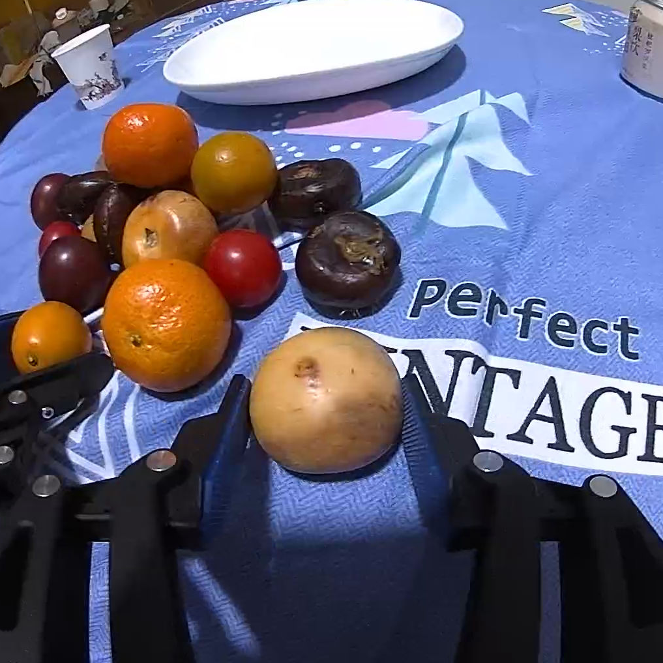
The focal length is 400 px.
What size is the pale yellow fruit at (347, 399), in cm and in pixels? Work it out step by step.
Actual size ≈ 4.2 cm
Edge pixels: (249, 403), (402, 398)
Size in the image = √((402 - 249)² + (403 - 398)²) = 153 px
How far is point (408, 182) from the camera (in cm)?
19.3
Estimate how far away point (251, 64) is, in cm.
32.6
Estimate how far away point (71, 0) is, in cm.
121.0
